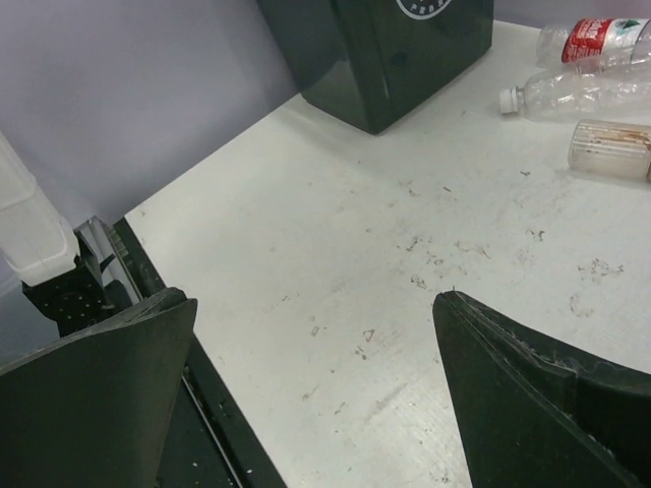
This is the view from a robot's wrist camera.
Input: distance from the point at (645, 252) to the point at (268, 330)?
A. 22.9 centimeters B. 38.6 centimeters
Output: B. 38.6 centimeters
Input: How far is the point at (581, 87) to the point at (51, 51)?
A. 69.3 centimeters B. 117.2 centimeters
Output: A. 69.3 centimeters
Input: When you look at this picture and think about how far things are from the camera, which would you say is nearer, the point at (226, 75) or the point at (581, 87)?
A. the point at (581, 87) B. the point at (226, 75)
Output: A. the point at (581, 87)
